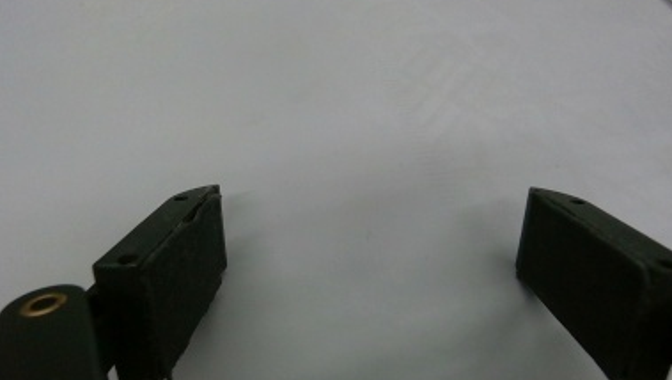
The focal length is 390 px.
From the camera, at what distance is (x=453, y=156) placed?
0.12 metres

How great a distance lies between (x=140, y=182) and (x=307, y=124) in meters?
0.06

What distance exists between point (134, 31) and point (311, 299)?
13.3 centimetres

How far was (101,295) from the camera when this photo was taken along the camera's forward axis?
0.201 feet

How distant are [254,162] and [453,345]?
0.261 ft

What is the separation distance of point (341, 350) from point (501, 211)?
62 millimetres

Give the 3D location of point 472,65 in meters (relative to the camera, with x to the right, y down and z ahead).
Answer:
(0.051, -0.047, 0.143)

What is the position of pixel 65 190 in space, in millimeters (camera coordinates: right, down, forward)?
(-87, 0, 123)

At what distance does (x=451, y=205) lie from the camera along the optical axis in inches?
4.62

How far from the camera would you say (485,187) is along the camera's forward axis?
0.393 feet

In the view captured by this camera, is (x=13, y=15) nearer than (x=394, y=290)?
No

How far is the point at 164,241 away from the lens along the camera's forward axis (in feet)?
0.22

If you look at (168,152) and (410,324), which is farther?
(168,152)

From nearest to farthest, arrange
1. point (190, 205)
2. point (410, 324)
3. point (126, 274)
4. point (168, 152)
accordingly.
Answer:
1. point (126, 274)
2. point (190, 205)
3. point (410, 324)
4. point (168, 152)

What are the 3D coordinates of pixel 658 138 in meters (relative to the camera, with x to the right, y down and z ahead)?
(0.107, -0.017, 0.126)

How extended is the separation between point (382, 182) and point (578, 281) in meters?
0.06

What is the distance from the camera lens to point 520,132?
0.423 ft

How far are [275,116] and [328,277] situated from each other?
0.197ft

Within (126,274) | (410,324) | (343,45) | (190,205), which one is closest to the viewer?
(126,274)

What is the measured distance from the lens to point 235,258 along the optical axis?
11.2cm

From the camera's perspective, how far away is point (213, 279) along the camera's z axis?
8.7cm

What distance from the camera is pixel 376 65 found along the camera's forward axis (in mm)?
145

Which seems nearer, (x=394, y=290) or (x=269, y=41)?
(x=394, y=290)
